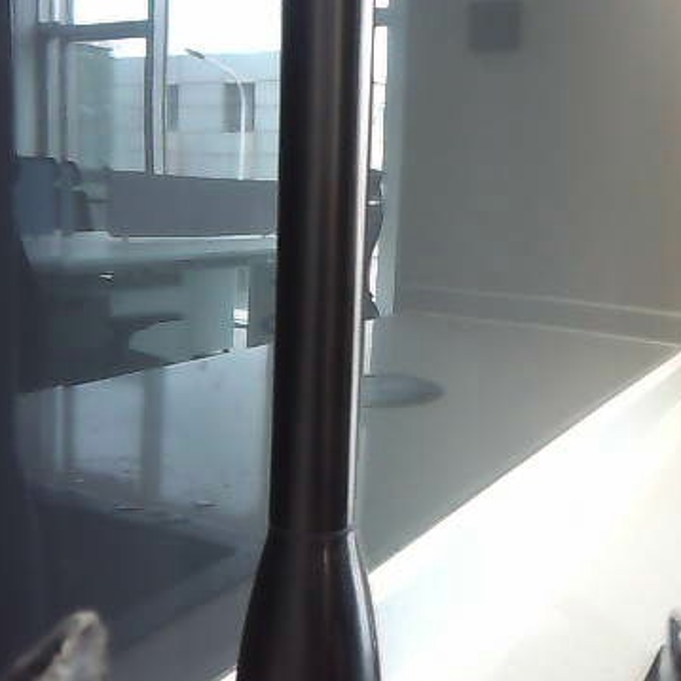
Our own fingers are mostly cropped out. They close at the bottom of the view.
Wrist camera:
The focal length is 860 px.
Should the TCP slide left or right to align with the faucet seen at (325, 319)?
left
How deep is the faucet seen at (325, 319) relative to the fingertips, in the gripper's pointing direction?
~12.5 cm
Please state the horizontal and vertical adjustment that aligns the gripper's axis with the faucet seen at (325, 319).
left: 2.7 cm, then down: 3.0 cm
